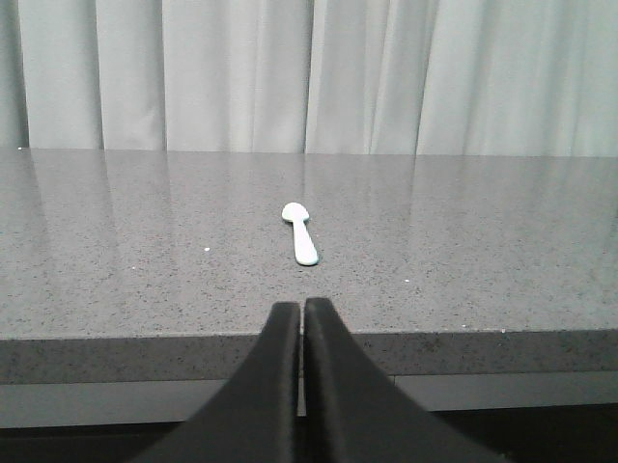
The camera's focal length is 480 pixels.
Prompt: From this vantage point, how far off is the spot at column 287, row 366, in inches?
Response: I'd say 3.4 in.

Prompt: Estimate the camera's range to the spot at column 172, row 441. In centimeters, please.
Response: It's about 6.3 cm away.

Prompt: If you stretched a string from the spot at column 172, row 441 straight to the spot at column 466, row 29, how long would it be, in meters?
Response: I'd say 0.970 m.

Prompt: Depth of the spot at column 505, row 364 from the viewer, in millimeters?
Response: About 378 mm.

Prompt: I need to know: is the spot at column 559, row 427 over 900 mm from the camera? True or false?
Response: false

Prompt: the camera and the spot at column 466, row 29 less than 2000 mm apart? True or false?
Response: true

